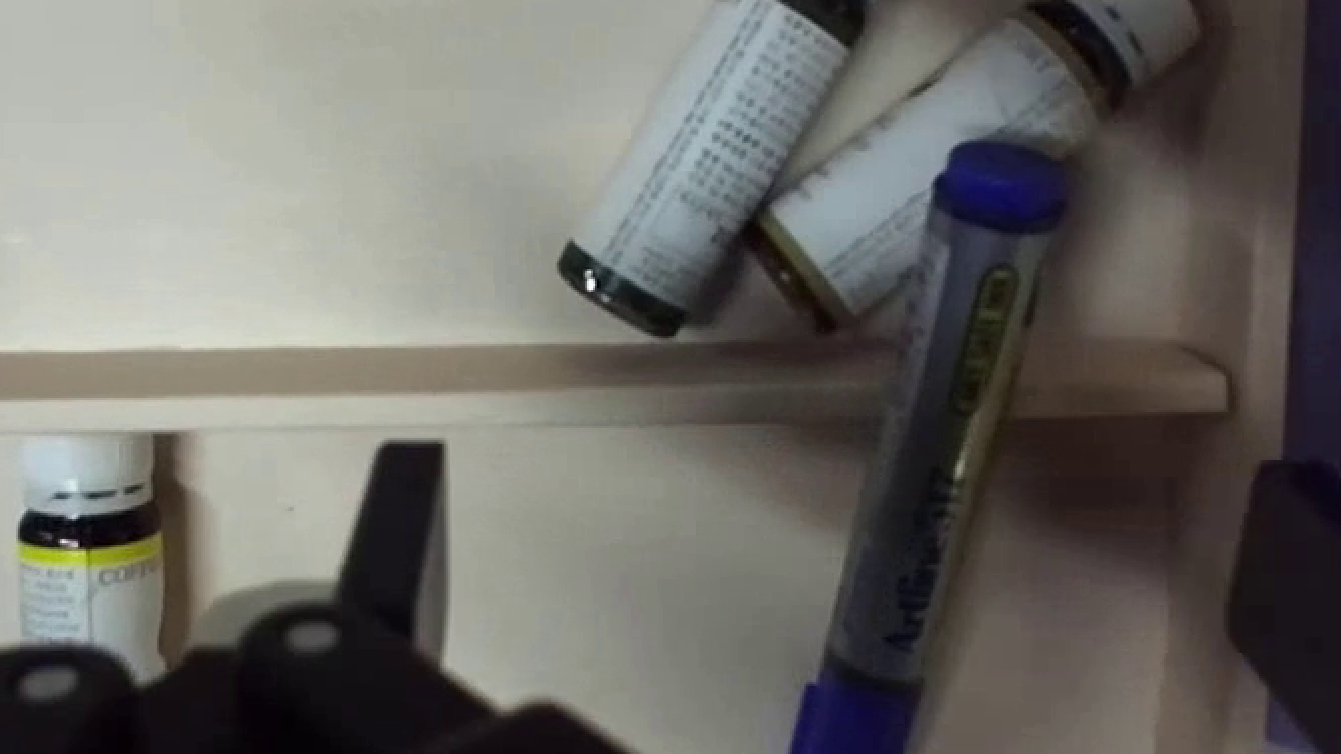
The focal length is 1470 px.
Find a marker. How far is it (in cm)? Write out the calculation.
Position in the image: (1000, 187)
Edges: (870, 468), (971, 497)
Size in the image = √((971 − 870)² + (497 − 468)²) = 105 px
Physical size ≈ 1.6 cm
Depth = focal length × physical size / size in the image = 1470 × 1.6 / 105 = 22.4 cm
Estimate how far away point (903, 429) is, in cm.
22.4
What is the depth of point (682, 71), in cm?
23.9
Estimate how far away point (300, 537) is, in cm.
26.9
